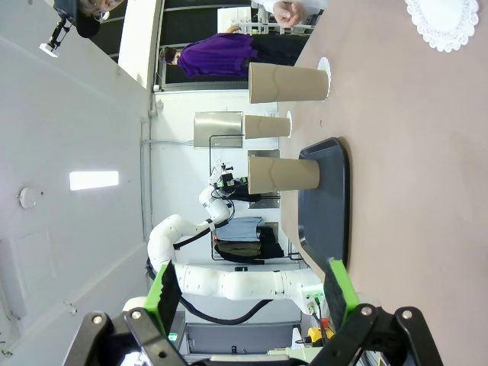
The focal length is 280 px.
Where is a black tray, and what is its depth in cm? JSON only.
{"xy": [322, 205], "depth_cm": 57.3}
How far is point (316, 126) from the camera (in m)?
0.621
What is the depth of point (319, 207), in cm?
59.7
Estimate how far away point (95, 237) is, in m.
2.661
